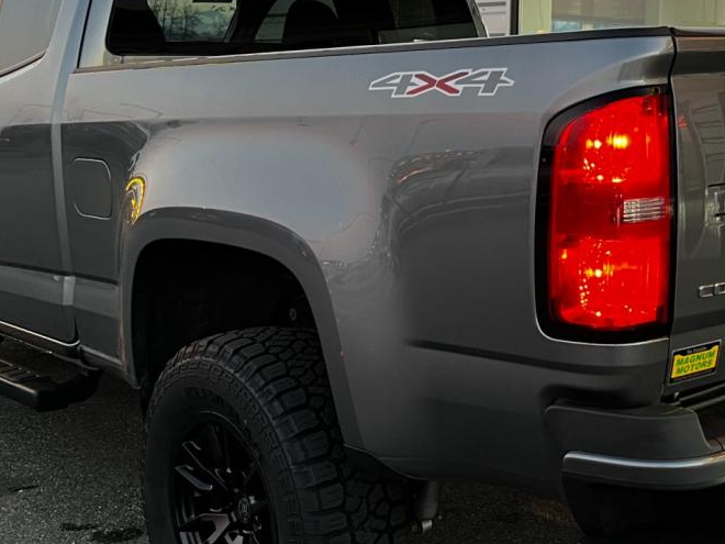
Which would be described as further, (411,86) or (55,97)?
(55,97)

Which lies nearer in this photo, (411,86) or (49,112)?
(411,86)

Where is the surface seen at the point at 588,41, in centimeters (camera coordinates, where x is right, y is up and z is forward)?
(41, 42, 206)

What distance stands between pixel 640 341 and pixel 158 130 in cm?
151

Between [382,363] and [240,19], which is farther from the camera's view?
[240,19]

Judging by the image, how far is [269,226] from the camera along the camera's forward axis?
2.60 m

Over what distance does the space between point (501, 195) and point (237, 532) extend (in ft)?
3.99

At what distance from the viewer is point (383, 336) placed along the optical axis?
7.76ft

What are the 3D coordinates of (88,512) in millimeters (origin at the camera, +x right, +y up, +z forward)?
(-905, -797, 3923)

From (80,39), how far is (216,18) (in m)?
0.48

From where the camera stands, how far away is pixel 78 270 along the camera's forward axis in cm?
348

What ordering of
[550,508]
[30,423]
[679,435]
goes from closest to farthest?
1. [679,435]
2. [550,508]
3. [30,423]

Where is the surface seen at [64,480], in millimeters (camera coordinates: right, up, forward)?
(-1062, -746, 4233)

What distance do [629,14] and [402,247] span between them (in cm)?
618

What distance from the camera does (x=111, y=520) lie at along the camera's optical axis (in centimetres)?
386

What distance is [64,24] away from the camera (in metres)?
3.64

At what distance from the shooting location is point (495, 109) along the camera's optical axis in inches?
84.5

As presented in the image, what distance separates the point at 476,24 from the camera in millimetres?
4332

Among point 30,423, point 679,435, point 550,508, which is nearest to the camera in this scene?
point 679,435

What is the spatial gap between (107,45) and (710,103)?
2047 millimetres

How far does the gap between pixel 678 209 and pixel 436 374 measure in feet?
1.92

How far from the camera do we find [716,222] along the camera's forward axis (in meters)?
2.11

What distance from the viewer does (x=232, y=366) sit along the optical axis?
271 cm
